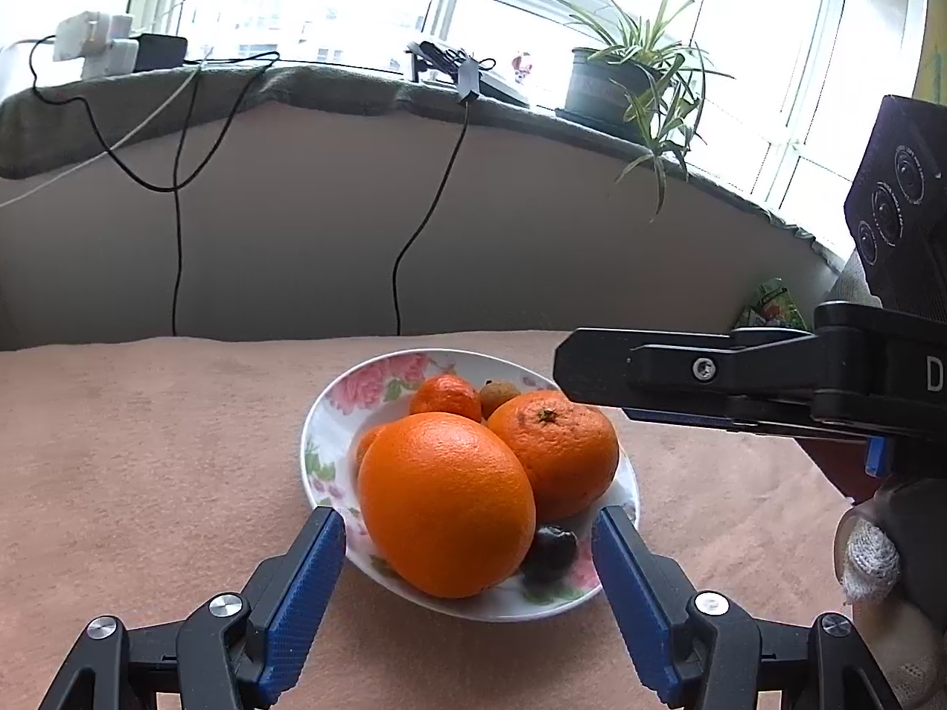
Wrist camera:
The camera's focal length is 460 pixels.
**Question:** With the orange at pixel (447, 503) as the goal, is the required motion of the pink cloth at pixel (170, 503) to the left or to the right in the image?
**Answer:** Right

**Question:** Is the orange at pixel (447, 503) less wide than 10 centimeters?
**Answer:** Yes

